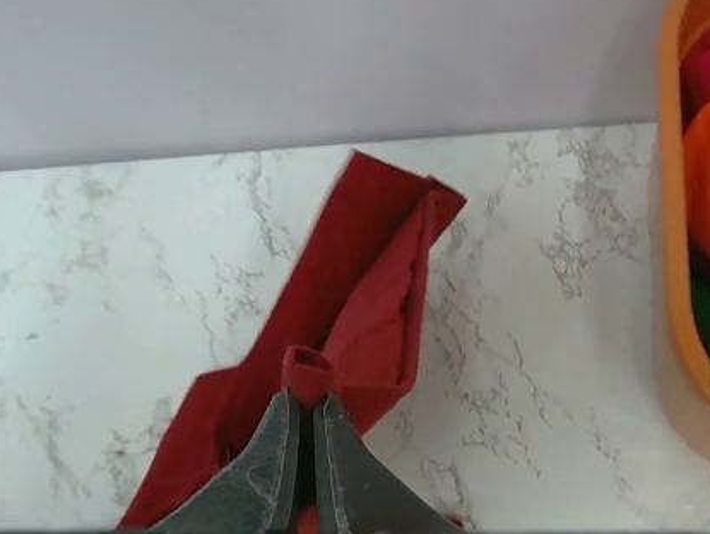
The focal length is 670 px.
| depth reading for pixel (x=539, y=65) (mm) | 467 |
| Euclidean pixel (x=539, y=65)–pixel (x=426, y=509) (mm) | 436 |
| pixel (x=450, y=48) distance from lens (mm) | 459 |
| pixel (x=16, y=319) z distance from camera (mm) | 580 |
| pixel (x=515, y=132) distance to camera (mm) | 532 |
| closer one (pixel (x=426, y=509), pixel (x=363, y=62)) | pixel (x=426, y=509) |
